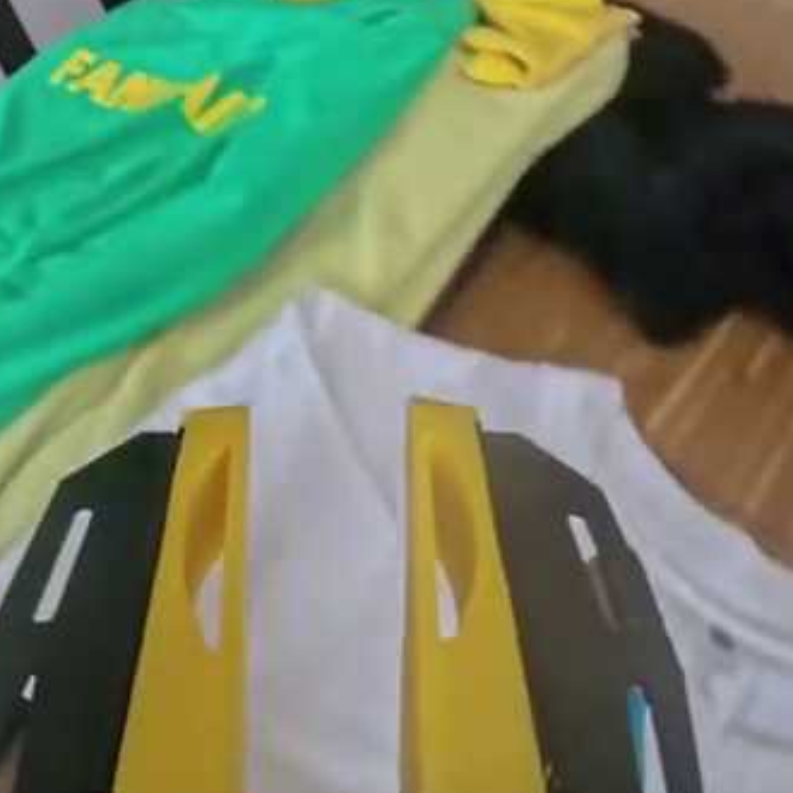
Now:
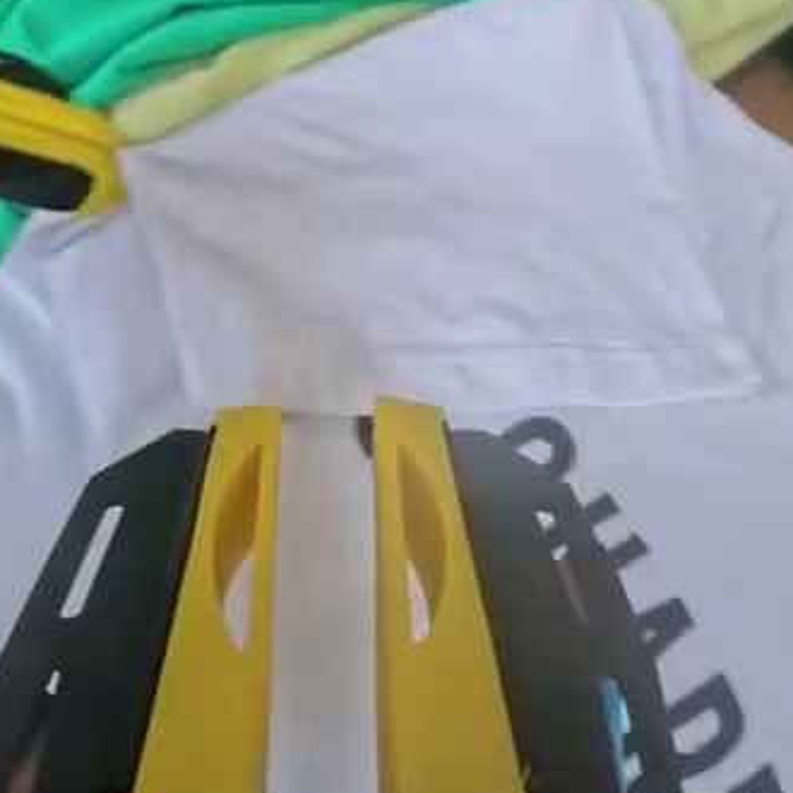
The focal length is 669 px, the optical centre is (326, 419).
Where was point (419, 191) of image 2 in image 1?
hidden
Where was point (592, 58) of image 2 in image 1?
[258, 378]
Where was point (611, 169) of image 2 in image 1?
[301, 499]
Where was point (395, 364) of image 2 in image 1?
hidden
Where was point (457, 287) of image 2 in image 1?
hidden
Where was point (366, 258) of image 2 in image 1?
hidden
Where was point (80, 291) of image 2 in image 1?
out of view
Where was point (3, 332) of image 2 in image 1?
out of view
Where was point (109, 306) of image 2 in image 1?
out of view
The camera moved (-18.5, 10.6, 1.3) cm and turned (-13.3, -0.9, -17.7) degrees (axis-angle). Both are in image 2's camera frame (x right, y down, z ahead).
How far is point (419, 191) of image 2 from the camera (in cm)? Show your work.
Match in image 1: hidden, so can't triangulate
Depth by eye ≈ 37.0 cm
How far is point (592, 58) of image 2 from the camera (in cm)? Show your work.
Match in image 1: (258, 378)
Lens distortion: too large to triangulate
Depth by eye ≈ 38.1 cm
